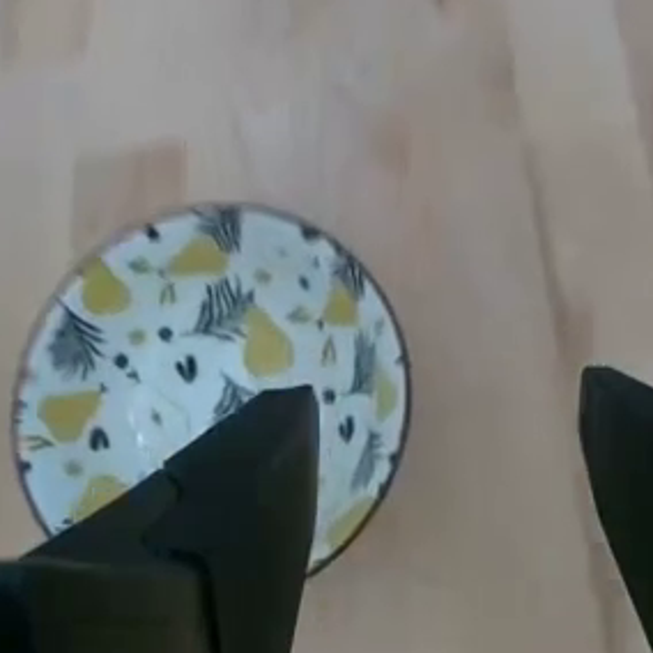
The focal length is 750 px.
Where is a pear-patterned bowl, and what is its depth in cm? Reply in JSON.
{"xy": [221, 306], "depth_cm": 26.6}
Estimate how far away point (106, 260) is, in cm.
23.9
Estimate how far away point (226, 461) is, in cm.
7.6
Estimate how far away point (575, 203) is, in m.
0.289
